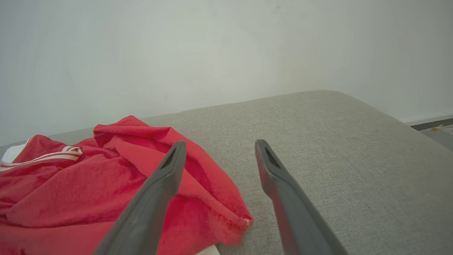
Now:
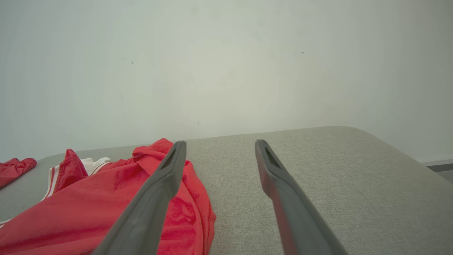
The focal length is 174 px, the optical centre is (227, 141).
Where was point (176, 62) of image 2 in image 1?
[127, 22]
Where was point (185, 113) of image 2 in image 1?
[147, 86]
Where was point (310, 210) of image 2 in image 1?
on the gripper
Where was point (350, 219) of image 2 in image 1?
[336, 191]
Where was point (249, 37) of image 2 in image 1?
out of view
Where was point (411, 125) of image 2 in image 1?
[388, 87]
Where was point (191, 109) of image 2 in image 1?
[155, 80]
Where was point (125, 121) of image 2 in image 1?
[76, 100]
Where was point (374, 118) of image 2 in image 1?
[352, 81]
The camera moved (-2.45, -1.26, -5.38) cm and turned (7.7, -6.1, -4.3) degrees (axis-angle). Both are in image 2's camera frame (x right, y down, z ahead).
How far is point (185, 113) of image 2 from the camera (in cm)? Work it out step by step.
Same point in image 1: (147, 86)
Lens distortion: small
Corrected for the turn = (147, 86) rotated by (-7.7, 6.1, 4.3) degrees = (174, 108)
Disparity in x = 174 - 185 = -11 px
Pixels from centre = 174 - 227 = -53 px
Depth = (focal length × move right - pixels from centre × move ahead) / disparity = (174 × (-2.45) - (-53) × (-5.38)) / (-11) = (-426.3 - 285.14) / (-11) = -711.44 / (-11) = 64.7 cm
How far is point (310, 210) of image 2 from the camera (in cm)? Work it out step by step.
Same point in image 1: it moves with the camera, so can't triangulate
Depth by eye ≈ 6.7 cm
